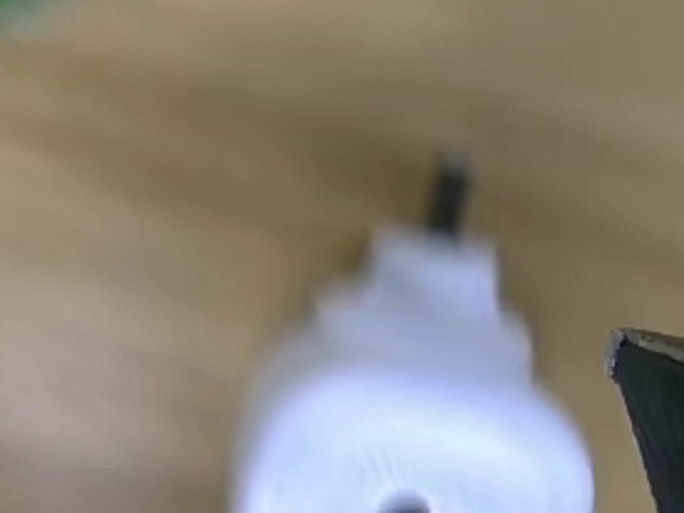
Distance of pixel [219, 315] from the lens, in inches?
6.9

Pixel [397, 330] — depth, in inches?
5.9

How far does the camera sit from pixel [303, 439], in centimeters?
13.5

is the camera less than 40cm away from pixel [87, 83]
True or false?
True

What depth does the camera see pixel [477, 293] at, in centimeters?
16.0

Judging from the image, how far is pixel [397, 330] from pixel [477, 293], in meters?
0.018

